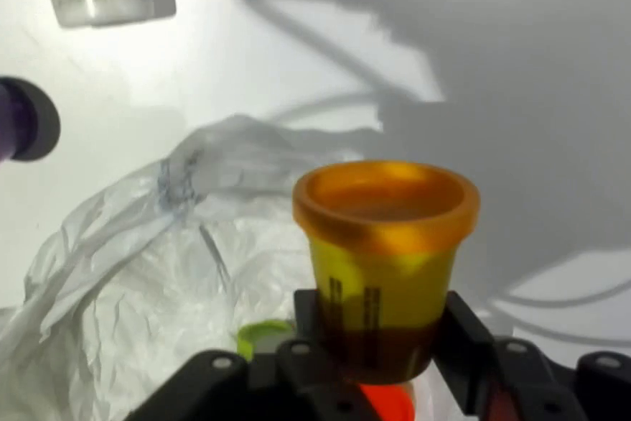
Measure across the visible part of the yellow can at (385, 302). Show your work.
Real size ≈ 6.7 cm
Edges: (385, 161), (385, 384)
Size in pixels = 384 - 161 = 223 px
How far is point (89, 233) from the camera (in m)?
0.27
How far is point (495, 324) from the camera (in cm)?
36.0
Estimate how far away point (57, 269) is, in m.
0.27
